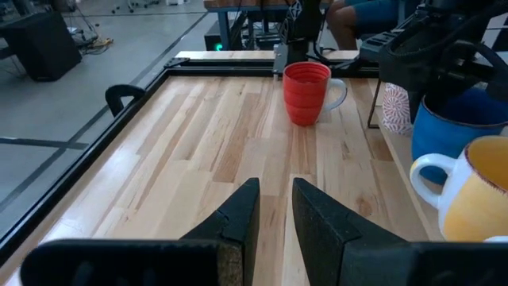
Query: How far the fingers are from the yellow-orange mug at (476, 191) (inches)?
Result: Approximately 8 inches.
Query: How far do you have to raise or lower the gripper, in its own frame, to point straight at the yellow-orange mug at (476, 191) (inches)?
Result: It's 2 inches down in the gripper's frame.
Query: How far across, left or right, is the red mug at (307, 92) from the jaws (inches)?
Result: Something like 3 inches right.
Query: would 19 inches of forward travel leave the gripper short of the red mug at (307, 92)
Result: No
